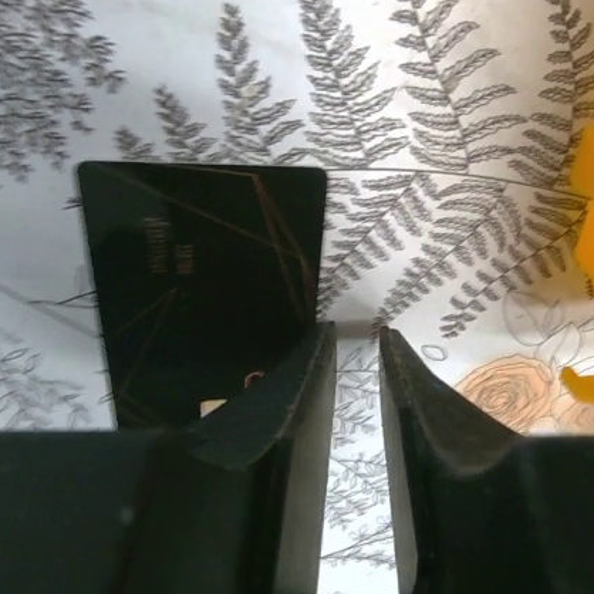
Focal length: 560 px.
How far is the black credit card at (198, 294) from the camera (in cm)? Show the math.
True size ≈ 5.3 cm
Edges: (97, 294), (316, 294)
Size in the image = 316 − 97 = 219 px
Depth = focal length × true size ÷ size in the image = 560 × 5.3 ÷ 219 = 13.6 cm
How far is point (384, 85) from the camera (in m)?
0.120
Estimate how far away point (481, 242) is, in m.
0.147
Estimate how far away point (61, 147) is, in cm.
11.2
